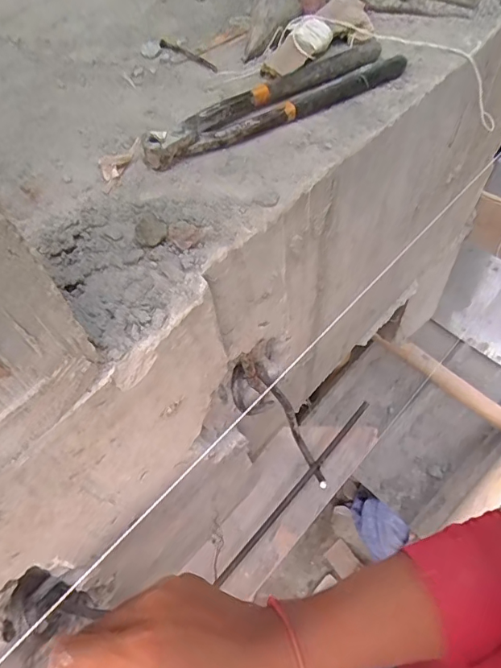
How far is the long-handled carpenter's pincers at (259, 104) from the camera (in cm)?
35.3
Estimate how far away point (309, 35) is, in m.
0.386
